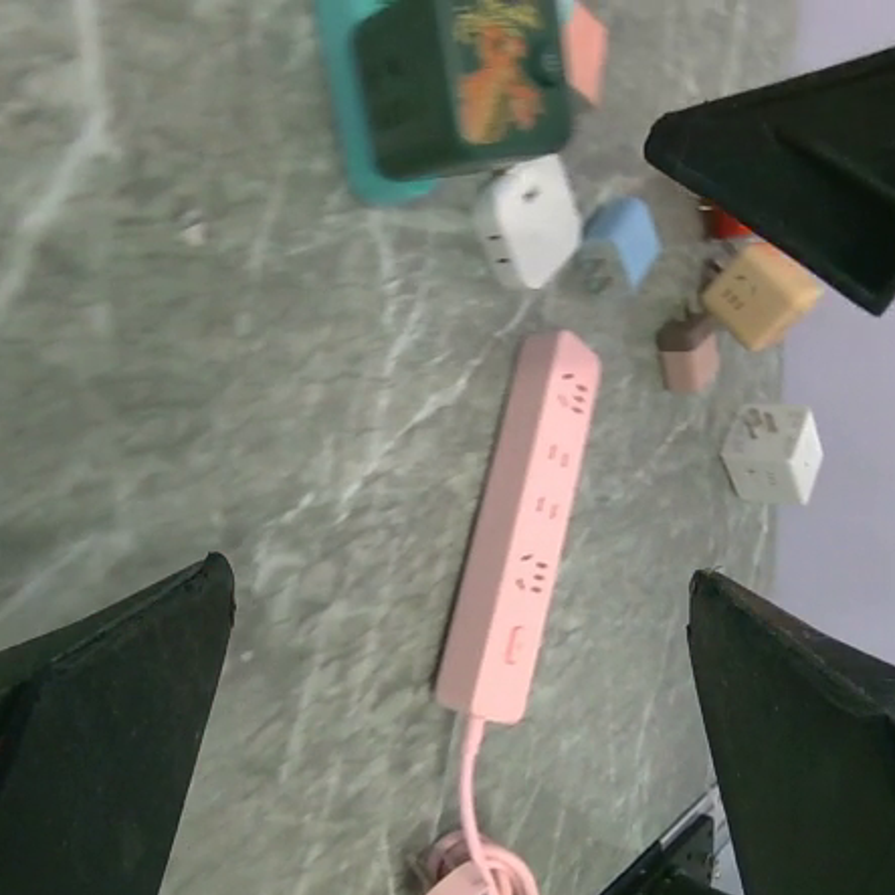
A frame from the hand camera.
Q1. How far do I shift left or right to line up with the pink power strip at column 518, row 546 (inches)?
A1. 0.7 right

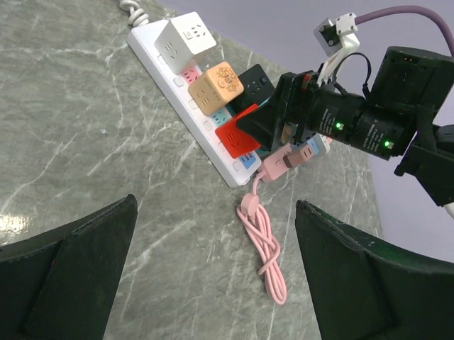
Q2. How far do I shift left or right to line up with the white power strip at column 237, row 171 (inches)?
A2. 0.9 right

